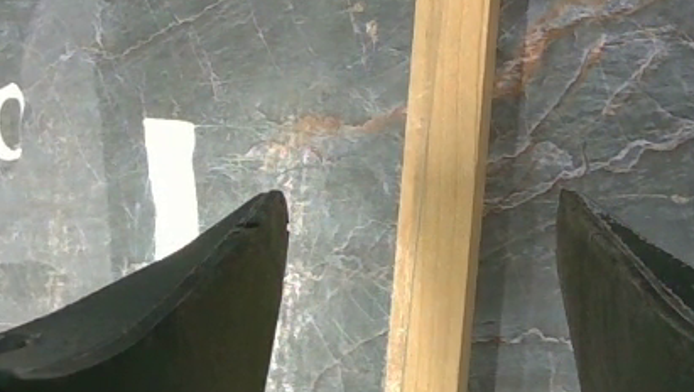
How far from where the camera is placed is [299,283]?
0.684 feet

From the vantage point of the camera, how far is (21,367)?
0.068 metres

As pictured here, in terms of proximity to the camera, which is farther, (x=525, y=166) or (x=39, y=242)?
(x=39, y=242)

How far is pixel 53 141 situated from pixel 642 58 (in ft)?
0.571

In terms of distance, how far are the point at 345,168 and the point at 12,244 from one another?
113 mm

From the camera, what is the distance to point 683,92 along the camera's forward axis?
0.168 metres

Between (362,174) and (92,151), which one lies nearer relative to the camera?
(362,174)

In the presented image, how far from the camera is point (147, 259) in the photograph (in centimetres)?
22.5

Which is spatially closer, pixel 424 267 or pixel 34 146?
pixel 424 267

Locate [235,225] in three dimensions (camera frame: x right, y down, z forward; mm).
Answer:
(-18, 5, 125)

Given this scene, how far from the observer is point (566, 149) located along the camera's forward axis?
17.9cm

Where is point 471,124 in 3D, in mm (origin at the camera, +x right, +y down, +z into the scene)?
(31, -18, 179)

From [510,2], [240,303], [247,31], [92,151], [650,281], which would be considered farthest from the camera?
[92,151]

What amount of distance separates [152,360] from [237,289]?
3.3 centimetres

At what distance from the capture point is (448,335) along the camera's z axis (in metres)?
0.189

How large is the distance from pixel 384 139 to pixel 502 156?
0.105 feet

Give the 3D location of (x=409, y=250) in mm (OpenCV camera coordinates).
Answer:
(17, 14, 192)

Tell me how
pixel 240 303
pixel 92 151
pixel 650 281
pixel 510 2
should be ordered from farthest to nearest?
1. pixel 92 151
2. pixel 510 2
3. pixel 240 303
4. pixel 650 281

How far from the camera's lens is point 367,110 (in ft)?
0.644

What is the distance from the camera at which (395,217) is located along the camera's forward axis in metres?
0.197

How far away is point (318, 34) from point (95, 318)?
126 mm

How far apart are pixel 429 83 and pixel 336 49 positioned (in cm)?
2.9

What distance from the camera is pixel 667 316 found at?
82 mm
